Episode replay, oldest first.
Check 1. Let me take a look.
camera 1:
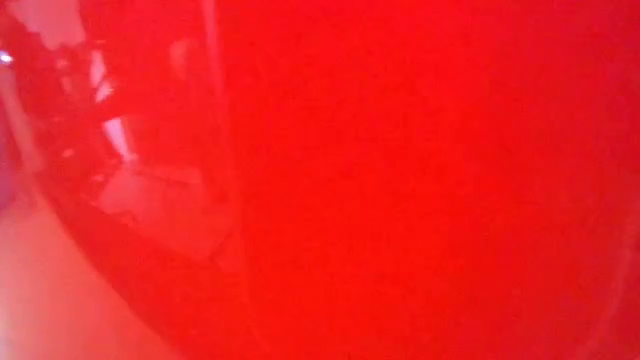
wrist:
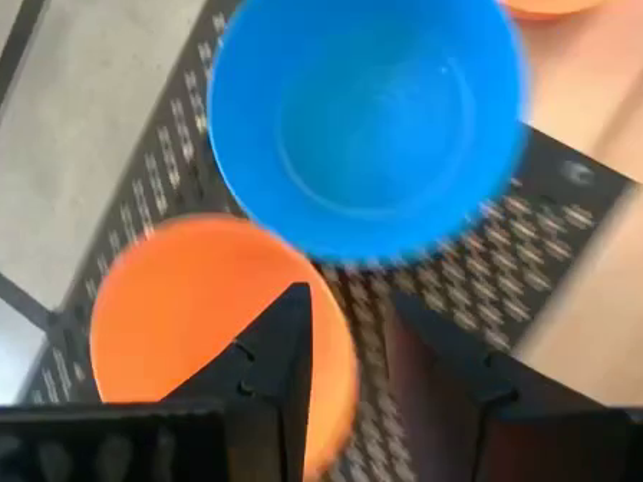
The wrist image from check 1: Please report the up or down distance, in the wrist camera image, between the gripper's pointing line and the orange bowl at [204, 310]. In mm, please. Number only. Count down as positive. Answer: 54
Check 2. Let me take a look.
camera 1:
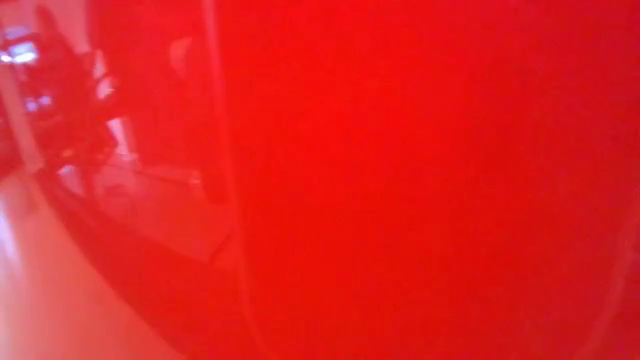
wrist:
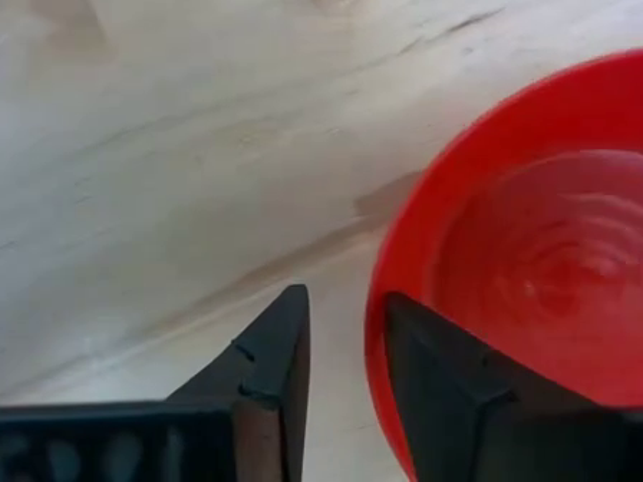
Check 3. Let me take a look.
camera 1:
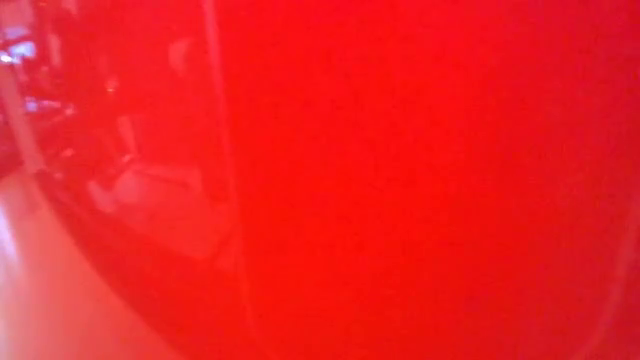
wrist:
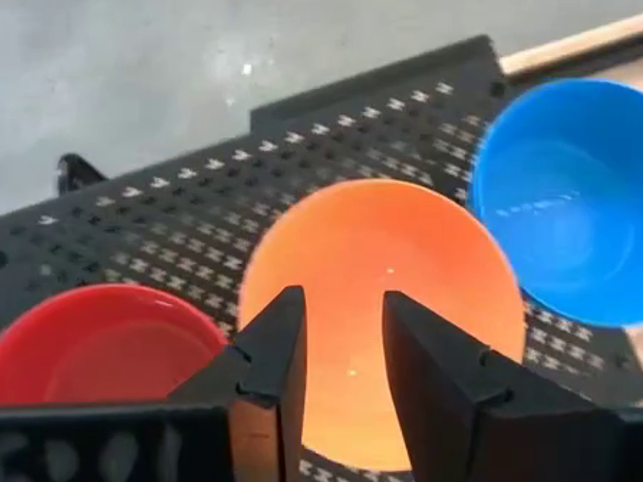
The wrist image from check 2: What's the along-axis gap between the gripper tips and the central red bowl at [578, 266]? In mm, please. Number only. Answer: 26
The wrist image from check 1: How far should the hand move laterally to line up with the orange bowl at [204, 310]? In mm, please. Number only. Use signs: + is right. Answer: -59
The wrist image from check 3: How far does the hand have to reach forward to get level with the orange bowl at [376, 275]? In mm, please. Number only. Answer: 97
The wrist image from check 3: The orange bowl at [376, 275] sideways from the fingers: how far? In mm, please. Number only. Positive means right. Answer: 21
